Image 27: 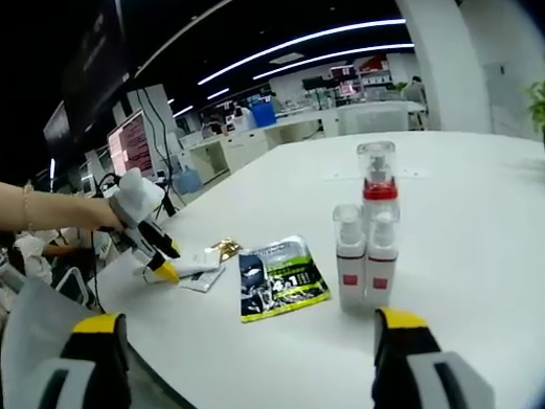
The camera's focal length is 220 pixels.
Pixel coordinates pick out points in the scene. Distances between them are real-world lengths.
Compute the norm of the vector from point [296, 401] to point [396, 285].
17.8 centimetres

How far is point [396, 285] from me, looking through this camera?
23.0 centimetres

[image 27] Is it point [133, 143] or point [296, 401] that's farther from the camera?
point [133, 143]

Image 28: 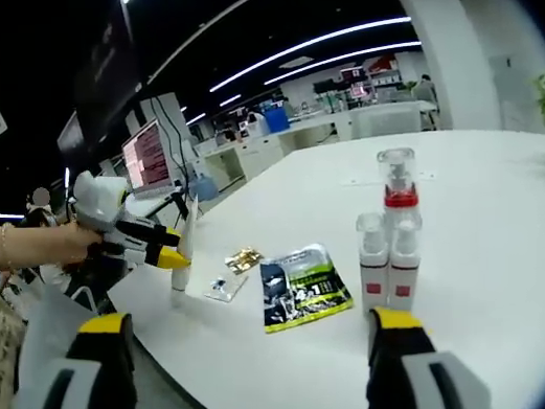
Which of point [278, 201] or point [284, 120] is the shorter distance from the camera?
point [278, 201]

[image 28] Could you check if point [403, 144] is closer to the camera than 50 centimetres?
nope

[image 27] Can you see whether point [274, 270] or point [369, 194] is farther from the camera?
point [274, 270]

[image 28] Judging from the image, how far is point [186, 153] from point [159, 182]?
359.0 centimetres

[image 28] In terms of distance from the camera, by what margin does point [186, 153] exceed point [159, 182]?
323.7 centimetres

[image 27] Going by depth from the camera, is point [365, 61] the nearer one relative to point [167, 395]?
nope

